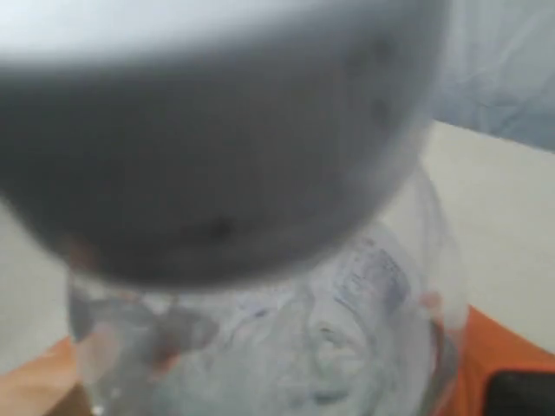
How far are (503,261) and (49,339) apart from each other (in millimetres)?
460

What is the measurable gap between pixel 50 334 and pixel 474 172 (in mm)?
508

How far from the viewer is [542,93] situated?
1.884 feet

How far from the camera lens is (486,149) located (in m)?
0.547

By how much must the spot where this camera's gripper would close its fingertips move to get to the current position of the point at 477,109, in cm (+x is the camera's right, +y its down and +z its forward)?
(30.5, -15.8, 53.7)

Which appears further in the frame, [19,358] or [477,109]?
[477,109]

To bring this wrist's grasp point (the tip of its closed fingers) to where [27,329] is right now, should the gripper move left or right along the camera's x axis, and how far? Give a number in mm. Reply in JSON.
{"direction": "left", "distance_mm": 264}

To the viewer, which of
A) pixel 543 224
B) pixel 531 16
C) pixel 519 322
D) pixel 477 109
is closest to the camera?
pixel 519 322

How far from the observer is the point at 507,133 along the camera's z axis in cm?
63.9

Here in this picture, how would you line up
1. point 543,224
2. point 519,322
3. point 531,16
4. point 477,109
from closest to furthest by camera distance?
point 519,322, point 543,224, point 531,16, point 477,109

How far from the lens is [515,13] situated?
54.7 cm

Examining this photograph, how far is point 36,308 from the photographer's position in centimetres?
47.4

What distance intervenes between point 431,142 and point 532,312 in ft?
0.858

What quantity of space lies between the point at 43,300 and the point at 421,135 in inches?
19.71

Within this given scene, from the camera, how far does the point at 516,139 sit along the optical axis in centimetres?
63.1

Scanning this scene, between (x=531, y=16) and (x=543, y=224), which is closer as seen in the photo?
(x=543, y=224)

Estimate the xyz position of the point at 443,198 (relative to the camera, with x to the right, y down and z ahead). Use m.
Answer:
(0.193, 0.009, 0.497)

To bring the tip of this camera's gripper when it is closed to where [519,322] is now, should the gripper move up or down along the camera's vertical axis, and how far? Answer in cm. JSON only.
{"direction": "down", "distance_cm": 8.1}

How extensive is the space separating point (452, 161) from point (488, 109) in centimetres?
16.3

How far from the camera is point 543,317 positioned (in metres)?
0.375

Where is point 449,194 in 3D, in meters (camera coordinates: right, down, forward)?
(0.202, 0.004, 0.502)

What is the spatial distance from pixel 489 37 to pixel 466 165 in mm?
203

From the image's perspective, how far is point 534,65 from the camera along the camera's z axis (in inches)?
22.18

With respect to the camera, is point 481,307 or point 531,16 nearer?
point 481,307

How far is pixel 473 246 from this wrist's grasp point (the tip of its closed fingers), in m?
0.380

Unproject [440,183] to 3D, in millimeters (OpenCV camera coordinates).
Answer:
(198, -9, 517)

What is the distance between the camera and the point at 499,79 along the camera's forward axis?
61.3 cm
